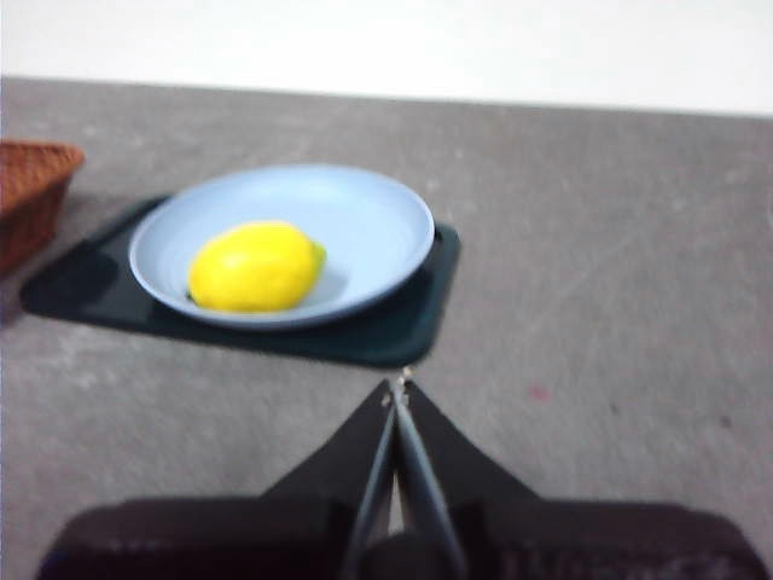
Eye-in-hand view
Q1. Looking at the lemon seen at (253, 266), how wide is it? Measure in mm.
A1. Somewhere near 74mm.

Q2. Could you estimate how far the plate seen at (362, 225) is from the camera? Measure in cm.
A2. 40.7cm from the camera.

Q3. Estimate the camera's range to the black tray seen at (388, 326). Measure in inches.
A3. 12.8in.

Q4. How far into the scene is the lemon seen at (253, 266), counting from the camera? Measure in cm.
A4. Maybe 29.7cm.

